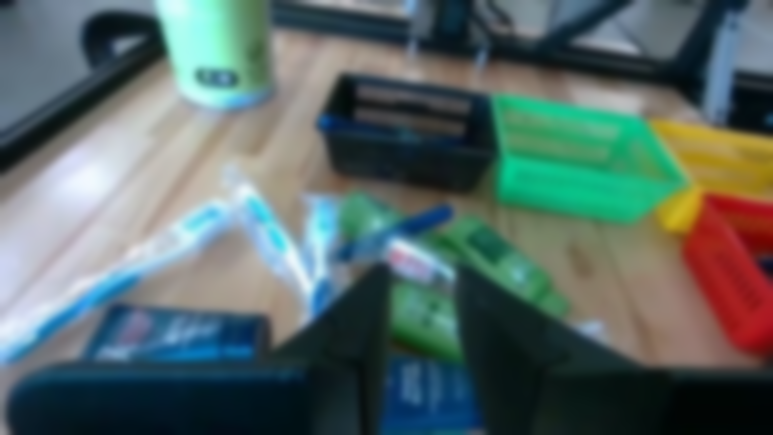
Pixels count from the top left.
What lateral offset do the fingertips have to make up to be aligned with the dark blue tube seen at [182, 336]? left: 12.4 centimetres
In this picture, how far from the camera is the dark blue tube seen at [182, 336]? approximately 21.3 centimetres
